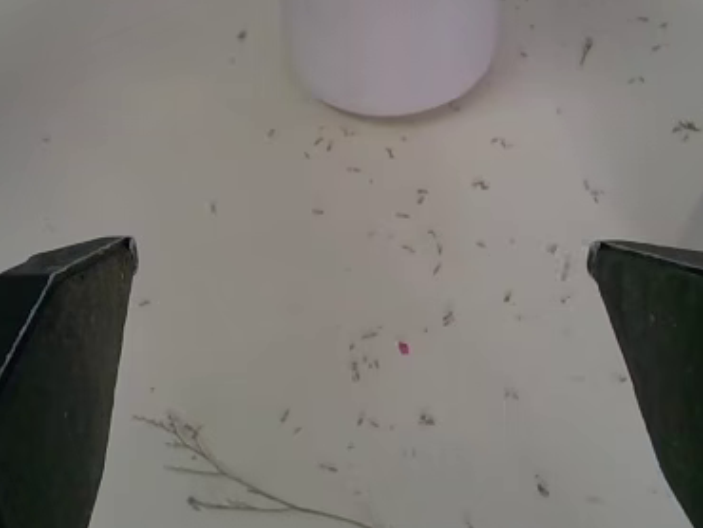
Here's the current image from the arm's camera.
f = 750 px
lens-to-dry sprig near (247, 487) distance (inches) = 8
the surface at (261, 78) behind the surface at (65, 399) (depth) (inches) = 9
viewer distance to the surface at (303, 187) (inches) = 10
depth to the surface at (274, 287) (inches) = 10
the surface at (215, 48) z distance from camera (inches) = 12
